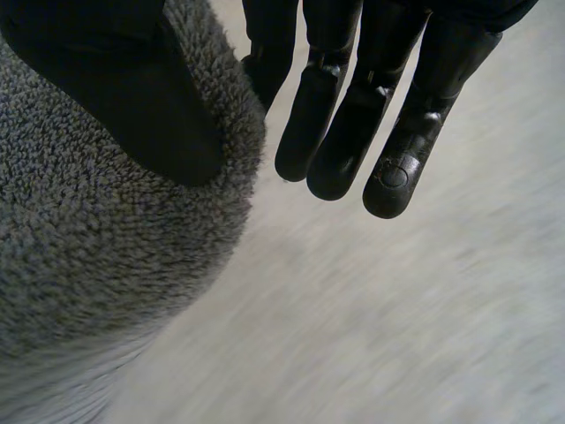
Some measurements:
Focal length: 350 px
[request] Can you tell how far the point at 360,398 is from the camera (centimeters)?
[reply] 50.9 centimeters
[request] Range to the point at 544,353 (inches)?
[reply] 23.7 inches
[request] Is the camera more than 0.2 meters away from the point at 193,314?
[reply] Yes
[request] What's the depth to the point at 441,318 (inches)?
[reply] 22.6 inches
